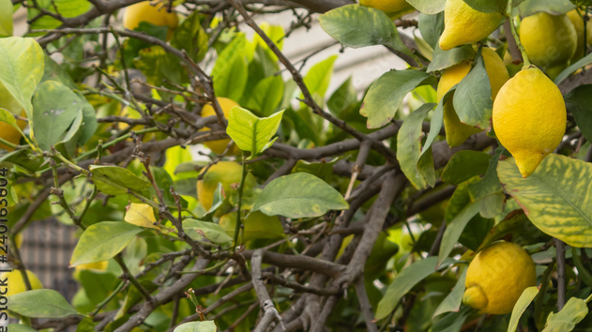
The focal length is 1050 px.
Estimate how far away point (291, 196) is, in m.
1.201
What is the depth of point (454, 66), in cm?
108.4
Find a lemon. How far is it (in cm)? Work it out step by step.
Pixel: (529, 118)
Opposite edges: (528, 174), (530, 67)
Span in the image = sqrt((530 - 528)^2 + (174 - 67)^2) = 107 px
True span ≈ 9.4 cm
Depth = focal length * true span / span in the image = 1050 * 9.4 / 107 = 92.2 cm
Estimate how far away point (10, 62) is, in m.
1.173
